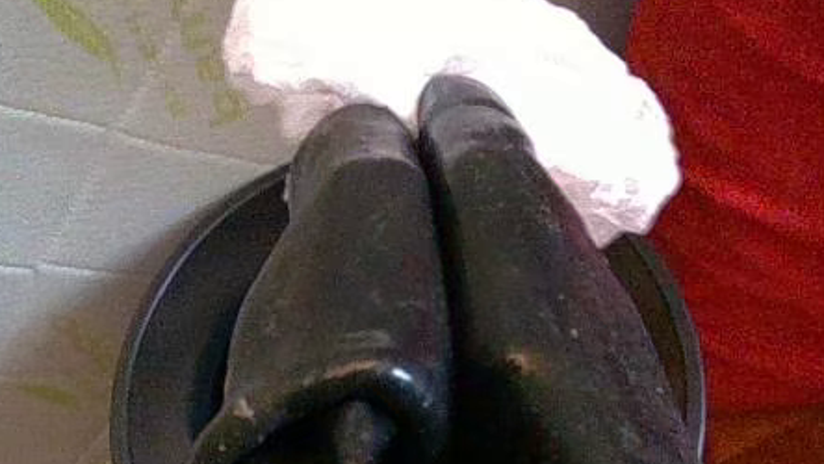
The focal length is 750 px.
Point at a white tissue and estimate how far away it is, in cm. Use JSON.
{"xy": [334, 25], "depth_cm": 9.8}
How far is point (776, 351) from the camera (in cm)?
46.0
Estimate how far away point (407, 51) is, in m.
0.10
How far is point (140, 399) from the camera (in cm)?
38.8
